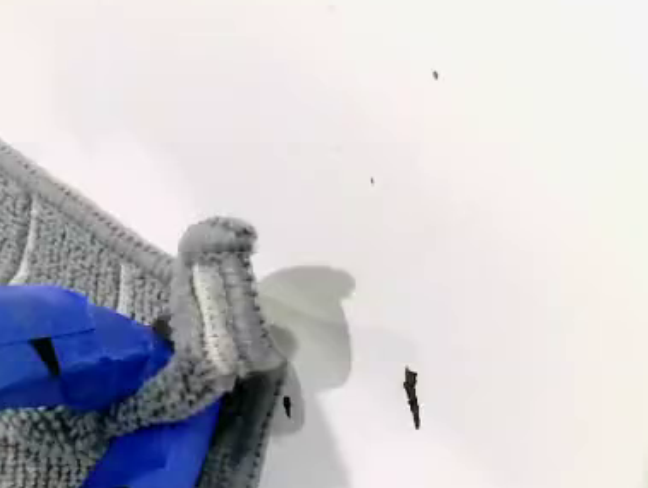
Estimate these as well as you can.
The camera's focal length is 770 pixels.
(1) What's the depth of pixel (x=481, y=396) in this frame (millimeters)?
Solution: 117 mm.
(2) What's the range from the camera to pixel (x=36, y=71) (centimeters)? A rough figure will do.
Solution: 14 cm.
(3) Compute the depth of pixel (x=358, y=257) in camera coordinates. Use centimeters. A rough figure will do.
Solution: 12 cm.
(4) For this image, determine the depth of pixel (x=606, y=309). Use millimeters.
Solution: 111 mm.
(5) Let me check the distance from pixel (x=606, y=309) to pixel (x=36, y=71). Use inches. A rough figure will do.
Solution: 4 in.
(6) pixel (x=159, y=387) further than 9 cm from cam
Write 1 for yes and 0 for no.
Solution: 1
